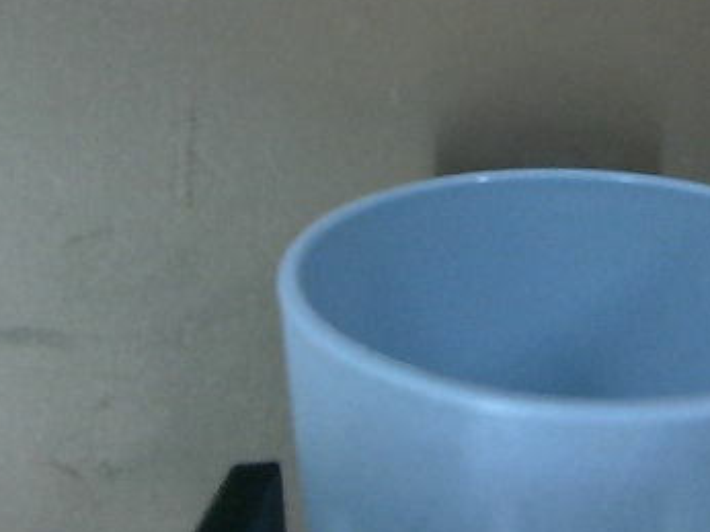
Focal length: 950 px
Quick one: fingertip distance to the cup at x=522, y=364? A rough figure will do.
Approximately 0.02 m.
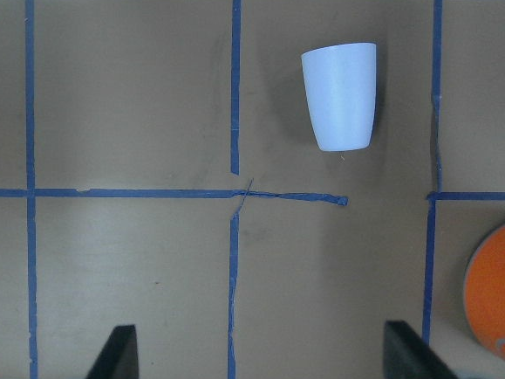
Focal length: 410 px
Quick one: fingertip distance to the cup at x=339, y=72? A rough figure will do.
Approximately 0.32 m.
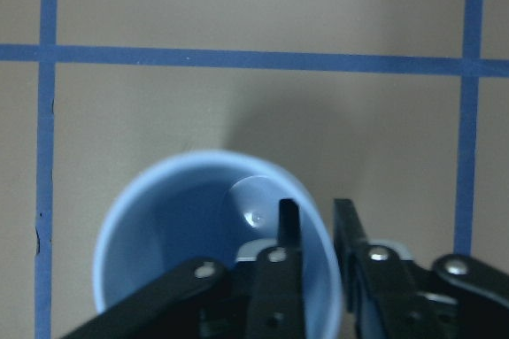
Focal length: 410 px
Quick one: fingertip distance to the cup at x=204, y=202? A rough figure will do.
Approximately 0.07 m.
